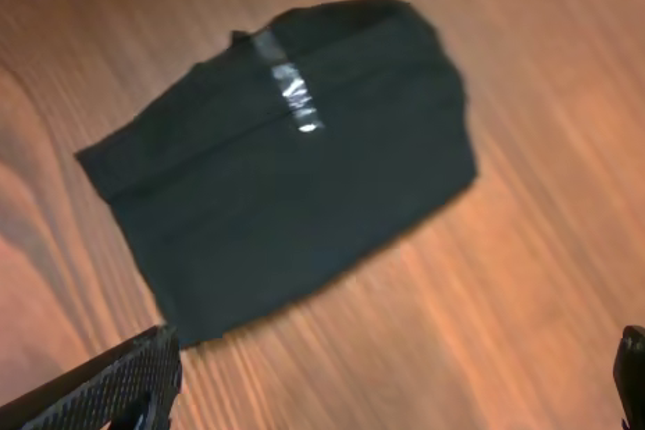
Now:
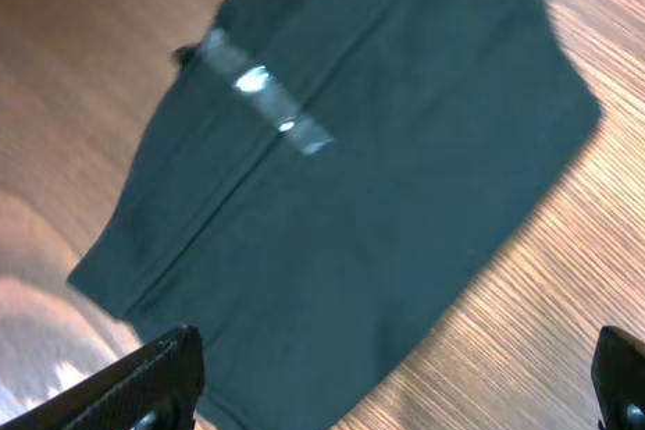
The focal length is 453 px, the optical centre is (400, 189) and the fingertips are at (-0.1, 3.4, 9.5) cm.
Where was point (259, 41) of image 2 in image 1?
[297, 50]
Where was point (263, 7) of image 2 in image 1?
[303, 32]
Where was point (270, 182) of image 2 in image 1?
[270, 139]
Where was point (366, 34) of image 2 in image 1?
[365, 75]
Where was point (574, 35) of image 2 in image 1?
[474, 126]
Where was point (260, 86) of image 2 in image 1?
[288, 77]
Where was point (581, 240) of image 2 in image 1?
[443, 251]
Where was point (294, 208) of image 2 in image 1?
[279, 162]
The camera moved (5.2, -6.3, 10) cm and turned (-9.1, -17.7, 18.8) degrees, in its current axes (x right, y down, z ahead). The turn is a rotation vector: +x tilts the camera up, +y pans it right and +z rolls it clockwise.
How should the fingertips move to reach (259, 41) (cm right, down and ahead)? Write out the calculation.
Match in image 1: (297, 50)
Lens distortion: small
Corrected for the turn = (297, 50) rotated by (9.1, 17.7, -18.8) degrees = (383, -6)
Disparity in x = 383 - 259 = 124 px
Pixels from centre = 383 - 400 = -17 px
Depth = (focal length × move right - pixels from centre × move ahead) / disparity = (453 × 5.2 - (-17) × 10) / 124 = (2355.6 - (-170)) / 124 = 2525.6 / 124 = 20.4 cm
Right of the camera = (x - centre x) × depth / focal length = (259 - 400) × 20.4 / 453 = -6.3 cm
Down from the camera = (y - centre y) × depth / focal length = (41 - 189) × 20.4 / 453 = -6.7 cm
From the fingertips = (right, down, depth) - fingertips = (-6.3, -6.7, 20.4) - (-0.1, 3.4, 9.5) = (-6.2, -10.1, 10.9) cm
If I closed now, would that point be between the fingertips? no
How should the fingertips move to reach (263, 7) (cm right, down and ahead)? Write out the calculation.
Match in image 1: (303, 32)
Lens distortion: small
Corrected for the turn = (303, 32) rotated by (9.1, 17.7, -18.8) degrees = (382, -27)
Disparity in x = 382 - 263 = 119 px
Pixels from centre = 382 - 400 = -18 px
Depth = (focal length × move right - pixels from centre × move ahead) / disparity = (453 × 5.2 - (-18) × 10) / 119 = (2355.6 - (-180)) / 119 = 2535.6 / 119 = 21.3 cm
Right of the camera = (x - centre x) × depth / focal length = (263 - 400) × 21.3 / 453 = -6.4 cm
Down from the camera = (y - centre y) × depth / focal length = (7 - 189) × 21.3 / 453 = -8.6 cm
From the fingertips = (right, down, depth) - fingertips = (-6.4, -8.6, 21.3) - (-0.1, 3.4, 9.5) = (-6.3, -12.0, 11.8) cm
If I closed now, would that point be between the fingertips? no
